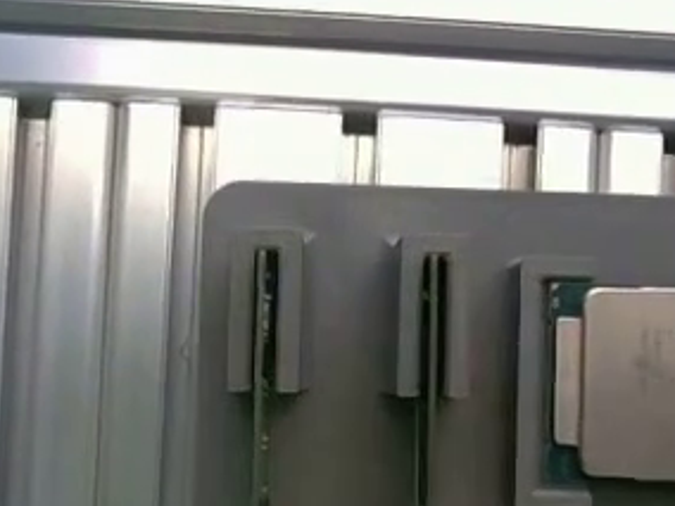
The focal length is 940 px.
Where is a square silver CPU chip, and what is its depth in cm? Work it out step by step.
Pixel: (666, 350)
Endpoints: (662, 481), (669, 291)
Size in pixels = sqrt((669 - 662)^2 + (481 - 291)^2) = 190 px
Real size: about 4.3 cm
Depth = focal length * real size / size in pixels = 940 * 4.3 / 190 = 21.3 cm
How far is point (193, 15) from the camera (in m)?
0.230
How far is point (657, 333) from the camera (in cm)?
20.9
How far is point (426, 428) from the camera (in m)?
0.199
